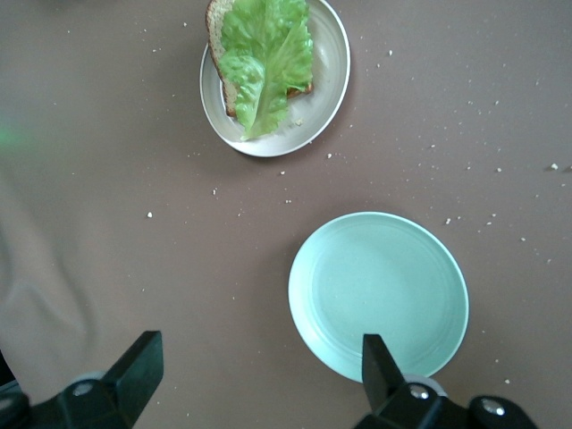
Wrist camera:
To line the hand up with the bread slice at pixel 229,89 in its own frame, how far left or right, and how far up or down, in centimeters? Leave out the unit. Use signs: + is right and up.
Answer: -6.1, 18.6
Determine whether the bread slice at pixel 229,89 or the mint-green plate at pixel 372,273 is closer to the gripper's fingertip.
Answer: mint-green plate
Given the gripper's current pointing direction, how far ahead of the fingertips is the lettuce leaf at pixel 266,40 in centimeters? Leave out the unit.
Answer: 26.3
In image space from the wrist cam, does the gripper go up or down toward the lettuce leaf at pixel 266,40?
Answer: up
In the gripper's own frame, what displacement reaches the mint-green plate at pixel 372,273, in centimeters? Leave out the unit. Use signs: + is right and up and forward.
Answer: 11.1, -3.4, 23.5
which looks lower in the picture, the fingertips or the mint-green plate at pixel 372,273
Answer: the fingertips
